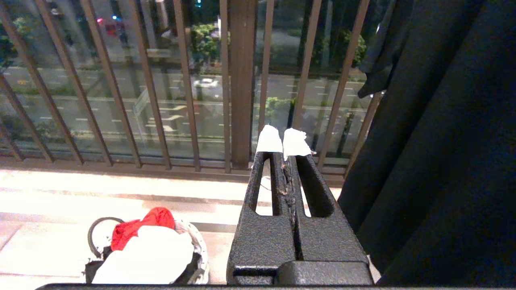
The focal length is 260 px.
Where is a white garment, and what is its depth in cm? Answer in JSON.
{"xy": [148, 257], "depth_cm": 72.7}
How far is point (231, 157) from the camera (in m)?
1.101
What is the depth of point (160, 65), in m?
0.843
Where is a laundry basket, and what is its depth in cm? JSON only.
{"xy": [199, 241], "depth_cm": 87.2}
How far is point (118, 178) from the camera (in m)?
1.140
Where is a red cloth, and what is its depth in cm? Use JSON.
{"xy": [137, 225], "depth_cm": 86.4}
